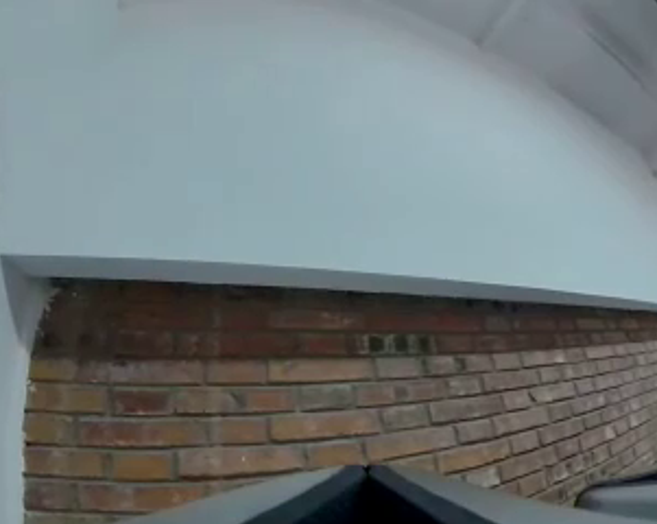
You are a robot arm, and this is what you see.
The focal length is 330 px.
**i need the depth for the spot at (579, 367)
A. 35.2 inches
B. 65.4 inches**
A

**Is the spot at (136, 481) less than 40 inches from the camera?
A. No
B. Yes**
B

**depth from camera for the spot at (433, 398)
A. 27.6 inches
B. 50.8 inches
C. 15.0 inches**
A

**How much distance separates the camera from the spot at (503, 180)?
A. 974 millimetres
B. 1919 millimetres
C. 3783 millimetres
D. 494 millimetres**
A

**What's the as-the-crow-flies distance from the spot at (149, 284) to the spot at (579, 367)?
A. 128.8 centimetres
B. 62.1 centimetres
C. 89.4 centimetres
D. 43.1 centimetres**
A

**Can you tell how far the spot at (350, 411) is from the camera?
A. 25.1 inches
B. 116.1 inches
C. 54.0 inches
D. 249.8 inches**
A

